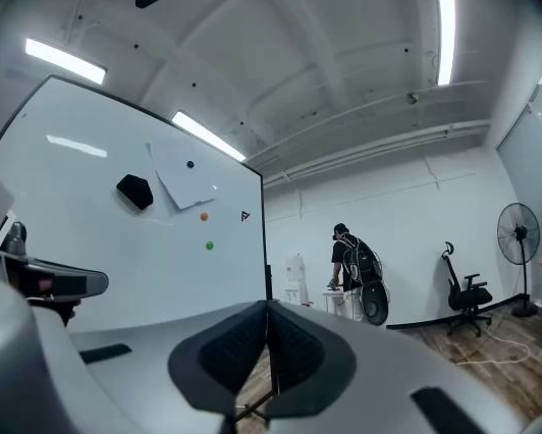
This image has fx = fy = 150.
Compared with the point at column 156, row 215, is the point at column 382, row 119 farther from the camera? Answer: yes
Compared with the point at column 282, row 291, is the point at column 244, row 83 farther from the camera? Answer: no
Compared with the point at column 402, row 251, is the point at column 285, row 246 farther from the camera? Answer: yes
